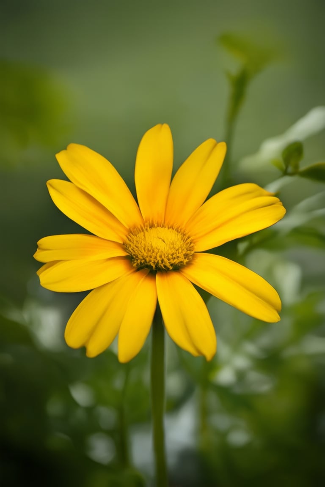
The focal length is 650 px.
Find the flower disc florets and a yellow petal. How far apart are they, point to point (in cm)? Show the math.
Flower disc florets: at (158, 247), depth ≈ 14.3 cm
Yellow petal: at (154, 172), depth ≈ 15.3 cm
Difference across the image ≈ 1.8 cm
Depth difference = 15.3 − 14.3 = 1.0 cm
Distance = √(difference across the image² + depth difference²) = √(1.8² + 1.0²) = 2.1 cm
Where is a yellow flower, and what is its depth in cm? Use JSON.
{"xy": [153, 247], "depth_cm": 14.3}
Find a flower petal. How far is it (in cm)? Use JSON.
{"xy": [234, 215], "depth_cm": 14.9}
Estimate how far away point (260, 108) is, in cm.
16.7
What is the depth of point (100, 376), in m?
0.167
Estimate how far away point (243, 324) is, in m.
0.171
